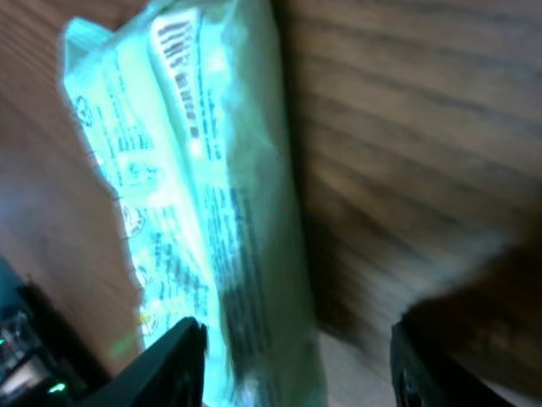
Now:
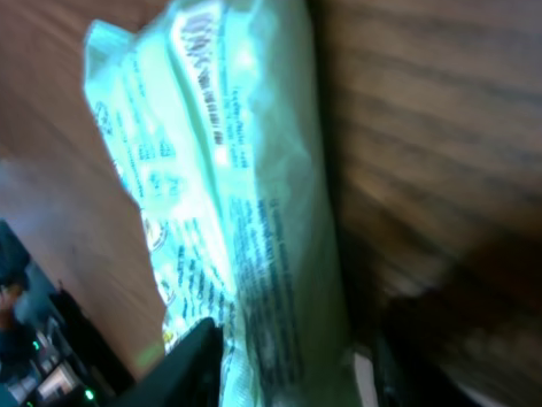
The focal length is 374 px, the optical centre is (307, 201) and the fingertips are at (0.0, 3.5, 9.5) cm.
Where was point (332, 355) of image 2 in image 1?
[296, 329]
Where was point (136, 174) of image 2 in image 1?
[115, 164]
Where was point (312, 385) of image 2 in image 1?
[278, 355]
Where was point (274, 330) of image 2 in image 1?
[244, 305]
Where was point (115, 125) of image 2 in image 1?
[95, 119]
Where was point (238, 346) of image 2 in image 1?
[212, 324]
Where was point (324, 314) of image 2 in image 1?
[288, 290]
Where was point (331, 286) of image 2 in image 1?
[296, 266]
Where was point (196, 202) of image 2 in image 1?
[173, 191]
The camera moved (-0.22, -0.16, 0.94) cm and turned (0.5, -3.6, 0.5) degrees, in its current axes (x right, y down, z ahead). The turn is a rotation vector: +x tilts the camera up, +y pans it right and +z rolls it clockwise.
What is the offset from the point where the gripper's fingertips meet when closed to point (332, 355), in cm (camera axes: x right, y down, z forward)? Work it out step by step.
Same point in image 1: (296, 329)
Lens distortion: small
With the camera's turn undone = (296, 329) rotated by (-0.5, 3.6, -0.5) degrees = (321, 333)
Disparity in y = 333 - 355 = -22 px
Pixels from centre = 333 - 201 = 132 px
Depth = (focal length * move down - pixels from centre * move ahead) / disparity = (374 * (-0.16) - 132 * 0.94) / (-22) = (-59.84 - 124.08) / (-22) = -183.92 / (-22) = 8.4 cm
Right of the camera = (x - centre x) * depth / focal length = (332 - 307) * 8.4 / 374 = 0.6 cm
Down from the camera = (y - centre y) * depth / focal length = (355 - 201) * 8.4 / 374 = 3.5 cm
From the fingertips = (right, down, depth) - fingertips = (0.6, 3.5, 8.4) - (0.0, 3.5, 9.5) = (0.6, 0.0, -1.1) cm
Between the fingers? yes
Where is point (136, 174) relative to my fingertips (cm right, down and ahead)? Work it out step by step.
Same point in image 1: (115, 164)
Lens distortion: small
With the camera's turn undone = (115, 164) rotated by (-0.5, 3.6, -0.5) degrees = (144, 170)
Disparity in x = 144 - 136 = 8 px, too small to triangulate
Estimated depth: about 9.7 cm
Right of the camera = (x - centre x) * depth / focal length = (136 - 307) * 9.7 / 374 = -4.4 cm
Down from the camera = (y - centre y) * depth / focal length = (174 - 201) * 9.7 / 374 = -0.7 cm
From the fingertips = (right, down, depth) - fingertips = (-4.4, -0.7, 9.7) - (0.0, 3.5, 9.5) = (-4.4, -4.2, 0.2) cm
Between the fingers? no
